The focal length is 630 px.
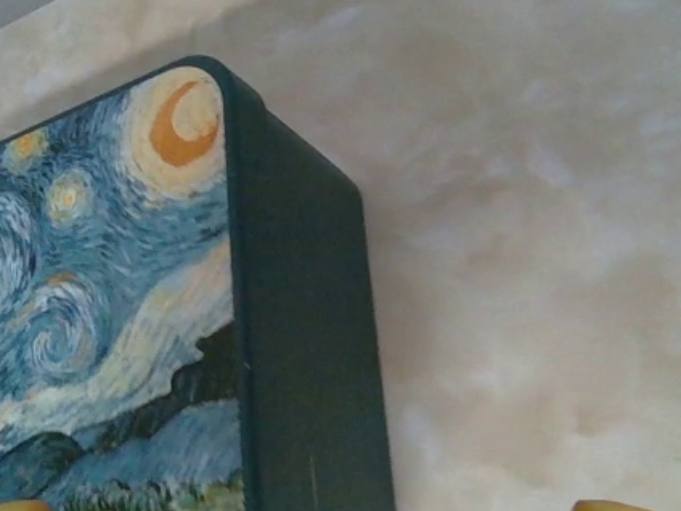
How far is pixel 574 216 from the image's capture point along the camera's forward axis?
175 mm

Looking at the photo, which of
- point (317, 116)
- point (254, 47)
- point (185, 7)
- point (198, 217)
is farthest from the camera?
point (185, 7)

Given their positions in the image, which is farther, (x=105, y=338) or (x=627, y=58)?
(x=627, y=58)

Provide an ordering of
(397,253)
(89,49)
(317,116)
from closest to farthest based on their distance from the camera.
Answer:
(397,253) < (317,116) < (89,49)

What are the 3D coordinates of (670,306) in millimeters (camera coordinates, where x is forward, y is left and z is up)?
(159, -81, -13)

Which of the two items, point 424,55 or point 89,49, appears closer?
point 424,55

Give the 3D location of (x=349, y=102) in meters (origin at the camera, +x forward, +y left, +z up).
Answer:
(0.216, -0.003, 0.051)

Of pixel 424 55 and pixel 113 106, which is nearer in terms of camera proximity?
pixel 113 106

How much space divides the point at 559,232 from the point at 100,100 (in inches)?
4.91

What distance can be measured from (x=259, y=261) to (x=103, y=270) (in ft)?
0.126

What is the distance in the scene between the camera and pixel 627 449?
0.509 feet

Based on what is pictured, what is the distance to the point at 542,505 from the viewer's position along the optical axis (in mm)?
160

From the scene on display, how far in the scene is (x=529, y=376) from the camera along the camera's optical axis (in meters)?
0.169

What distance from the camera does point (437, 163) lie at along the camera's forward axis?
0.643ft

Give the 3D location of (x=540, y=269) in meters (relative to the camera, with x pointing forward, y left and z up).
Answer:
(0.175, -0.054, -0.004)

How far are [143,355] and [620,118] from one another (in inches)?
5.43

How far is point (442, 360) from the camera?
0.592 ft

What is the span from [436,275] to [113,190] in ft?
0.306

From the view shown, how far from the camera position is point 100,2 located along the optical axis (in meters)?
0.289

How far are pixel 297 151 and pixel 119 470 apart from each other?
3.46 inches

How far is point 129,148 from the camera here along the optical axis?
0.147m

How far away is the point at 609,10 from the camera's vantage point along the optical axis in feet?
0.605

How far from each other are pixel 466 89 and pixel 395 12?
0.040 m
